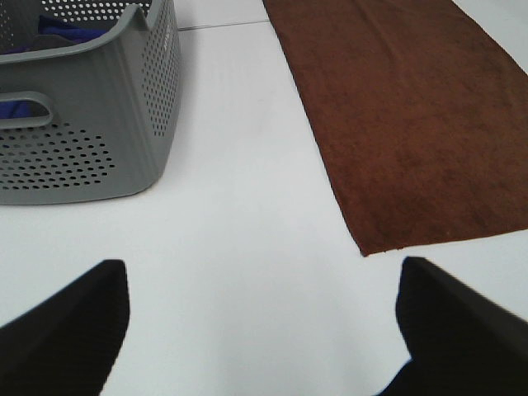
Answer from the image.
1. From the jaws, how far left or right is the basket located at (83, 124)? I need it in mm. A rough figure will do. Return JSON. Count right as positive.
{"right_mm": -154}
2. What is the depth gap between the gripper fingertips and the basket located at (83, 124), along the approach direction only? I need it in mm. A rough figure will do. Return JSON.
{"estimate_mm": 257}
